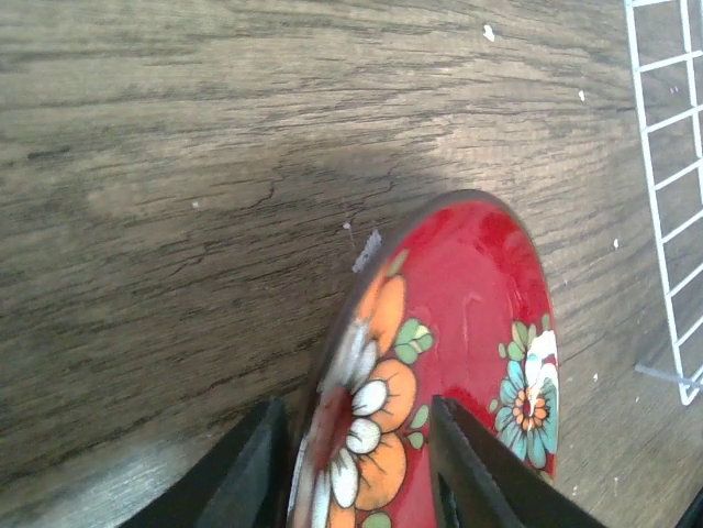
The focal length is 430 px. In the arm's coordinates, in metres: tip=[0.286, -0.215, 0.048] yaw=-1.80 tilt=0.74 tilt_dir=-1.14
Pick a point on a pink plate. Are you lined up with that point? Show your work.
Pink plate: at (447, 316)
Going straight down, the gripper lands at: (338, 414)
Gap right in the image ≈ 0.052 m
Gap up in the image ≈ 0.017 m
Image right, in the arm's axes = (cos(yaw), sin(yaw)) = (cos(-1.80), sin(-1.80)) = (-0.227, -0.974)
Image up, in the arm's axes = (-sin(yaw), cos(yaw)) = (0.974, -0.227)
Move = gap right × image right + gap up × image up = 0.052 × (-0.227, -0.974) + 0.017 × (0.974, -0.227) = (0.005, -0.055) m
Target = tip + move = (0.286, -0.215) + (0.005, -0.055) = (0.291, -0.270) m
Distance to move = √(0.005² + (-0.055)²) = 0.055 m
Lined up (within 0.02 m)? 0.055 ≥ 0.02, so no
